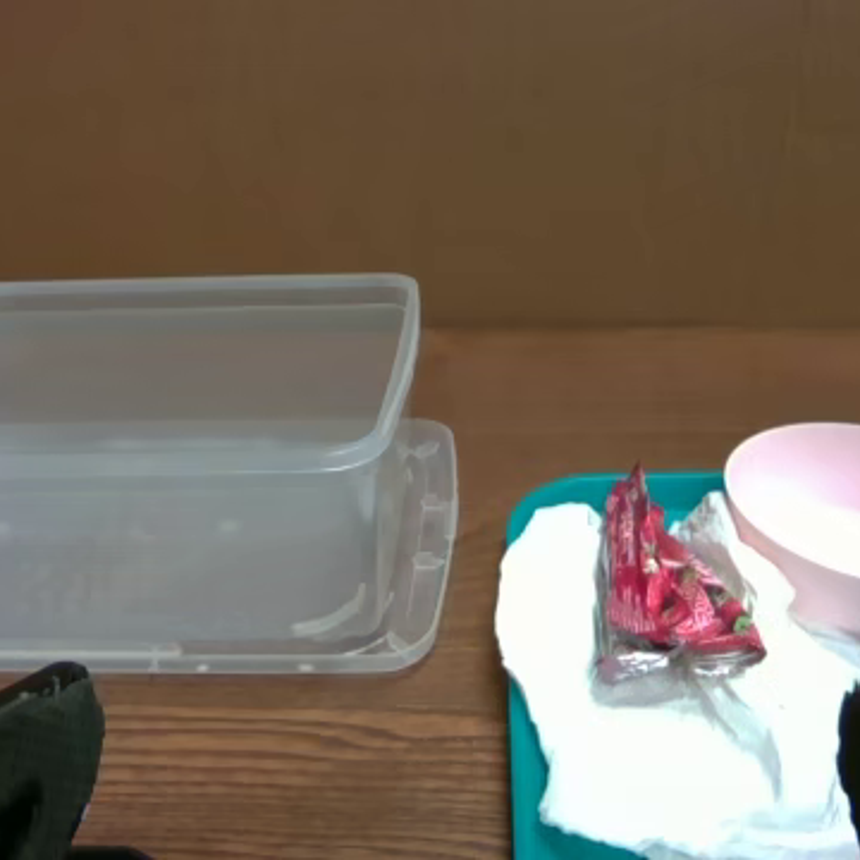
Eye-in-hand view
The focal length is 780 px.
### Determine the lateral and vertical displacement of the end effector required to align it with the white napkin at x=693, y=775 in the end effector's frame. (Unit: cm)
7 right, 14 down

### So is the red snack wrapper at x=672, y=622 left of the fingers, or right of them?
right

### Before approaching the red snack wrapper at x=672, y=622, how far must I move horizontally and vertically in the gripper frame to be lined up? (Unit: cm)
8 right, 12 down

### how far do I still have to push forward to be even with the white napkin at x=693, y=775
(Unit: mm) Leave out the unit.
109

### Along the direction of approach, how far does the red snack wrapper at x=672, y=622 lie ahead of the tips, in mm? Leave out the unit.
166

